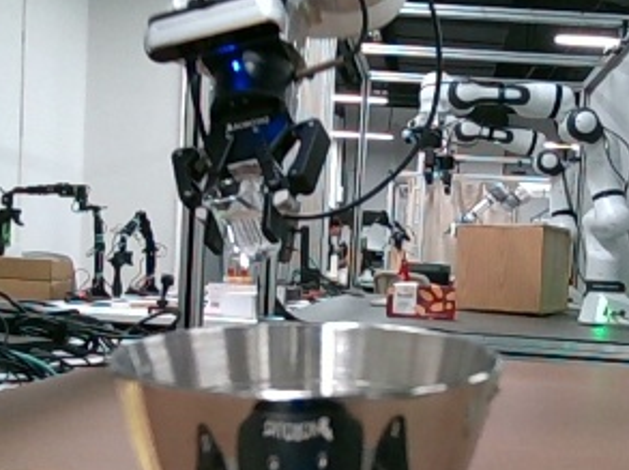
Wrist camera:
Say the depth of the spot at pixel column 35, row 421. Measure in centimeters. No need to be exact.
approx. 77 centimeters
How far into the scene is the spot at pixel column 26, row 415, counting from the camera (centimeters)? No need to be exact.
approx. 80 centimeters
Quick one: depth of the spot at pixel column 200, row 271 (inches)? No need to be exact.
approx. 62 inches
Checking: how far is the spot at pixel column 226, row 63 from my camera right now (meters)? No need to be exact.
approx. 0.65 meters
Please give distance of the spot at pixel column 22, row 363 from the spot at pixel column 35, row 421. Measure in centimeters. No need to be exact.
approx. 31 centimeters
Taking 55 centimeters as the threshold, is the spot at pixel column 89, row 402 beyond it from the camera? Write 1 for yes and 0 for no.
1
